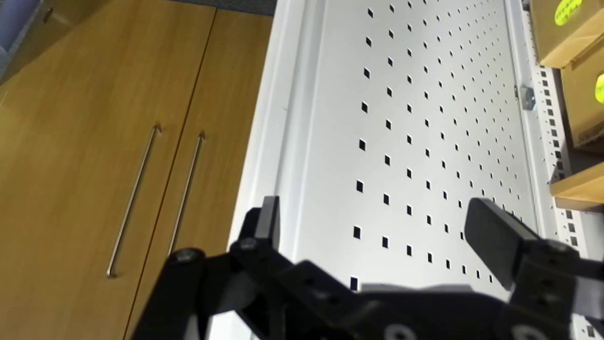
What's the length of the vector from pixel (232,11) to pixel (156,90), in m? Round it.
about 0.65m
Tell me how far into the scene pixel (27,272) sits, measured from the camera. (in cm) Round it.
about 133cm
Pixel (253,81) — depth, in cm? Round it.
about 177cm
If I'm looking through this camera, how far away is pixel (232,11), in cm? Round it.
about 194cm
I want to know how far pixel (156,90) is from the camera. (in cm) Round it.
about 169cm
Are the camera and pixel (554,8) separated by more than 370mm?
yes
